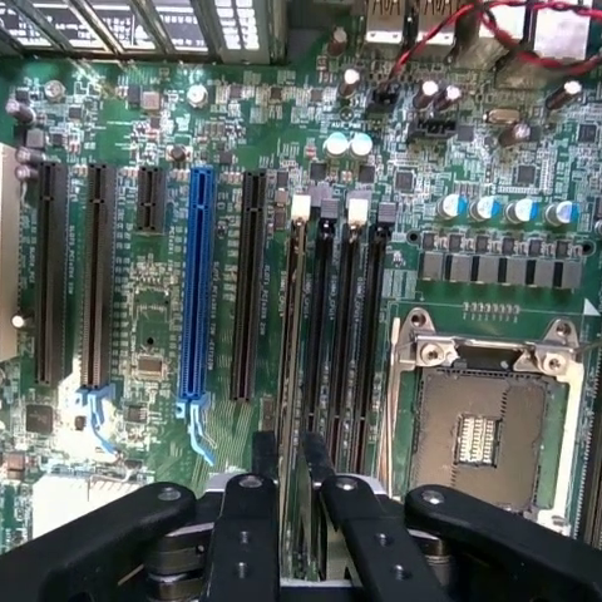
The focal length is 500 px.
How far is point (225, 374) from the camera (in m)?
0.20
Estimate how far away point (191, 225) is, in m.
0.19
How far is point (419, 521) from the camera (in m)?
0.10
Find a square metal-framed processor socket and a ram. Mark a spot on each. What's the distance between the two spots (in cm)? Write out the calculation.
Square metal-framed processor socket: pixel (487, 427), depth ≈ 19.7 cm
Ram: pixel (291, 337), depth ≈ 19.6 cm
Gap in the image plane ≈ 8.6 cm
Depth gap = 19.7 - 19.6 = 0.1 cm
Total distance = √(gap in the image plane² + depth gap²) = √(8.6² + 0.1²) = 8.6 cm
